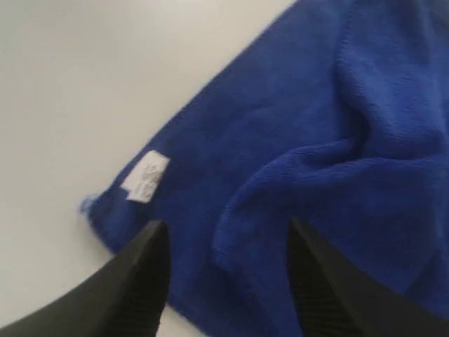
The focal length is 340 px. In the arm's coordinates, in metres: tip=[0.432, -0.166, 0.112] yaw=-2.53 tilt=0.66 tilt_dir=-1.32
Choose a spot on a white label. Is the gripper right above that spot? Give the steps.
White label: at (145, 177)
Spot straight below the gripper: (185, 243)
Error right in the picture ~ -0.025 m
Error up in the picture ~ 0.037 m
Picture right, in the arm's axes = (cos(yaw), sin(yaw)) = (cos(-2.53), sin(-2.53)) = (-0.819, -0.574)
Picture up, in the arm's axes = (-sin(yaw), cos(yaw)) = (0.574, -0.819)
Move = error right * picture right + error up * picture up = -0.025 * (-0.819, -0.574) + 0.037 * (0.574, -0.819) = (0.042, -0.016) m
Target = tip + move = (0.432, -0.166) + (0.042, -0.016) = (0.474, -0.182) m
Distance to move = sqrt(0.042**2 + (-0.016)**2) = 0.045 m
Lined up (within 0.02 m)? 0.045 >= 0.02, so no
